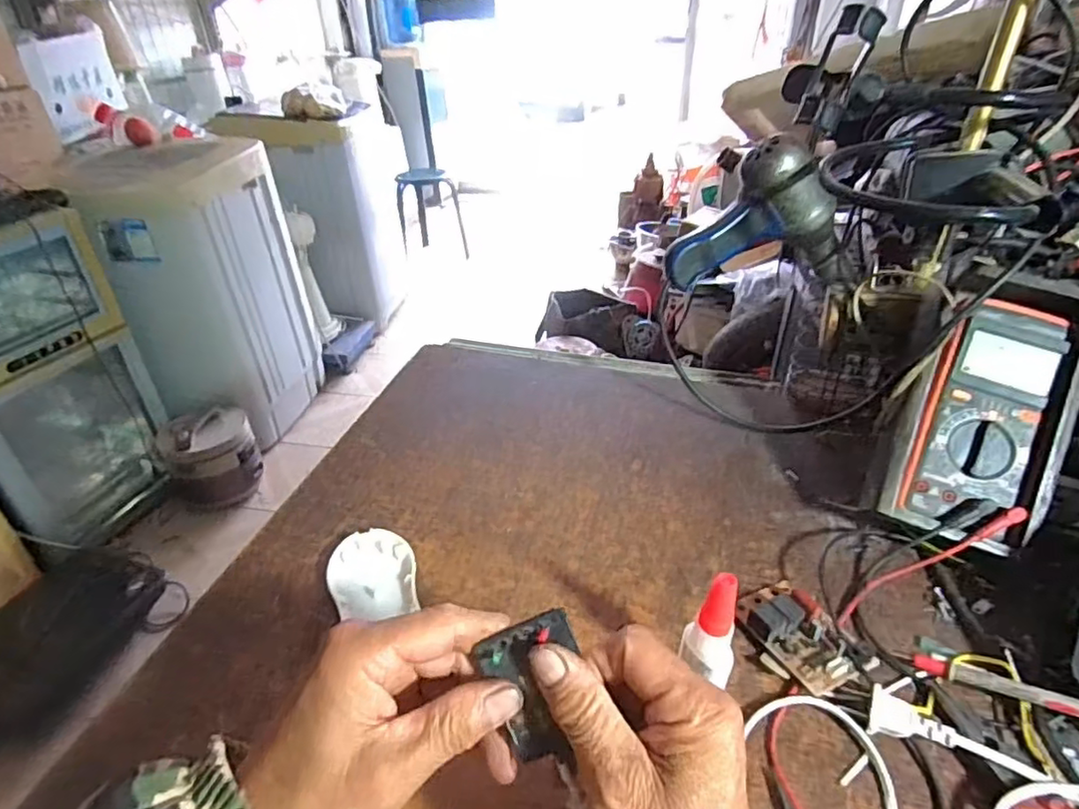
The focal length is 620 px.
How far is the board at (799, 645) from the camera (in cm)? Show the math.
Endpoints: (751, 591), (850, 683)
True size ≈ 9.0 cm
Size in the image = √((850 - 751)² + (683 - 591)²) = 135 px
Distance from the camera = focal length × true size / size in the image = 620 × 9.0 / 135 = 41.3 cm
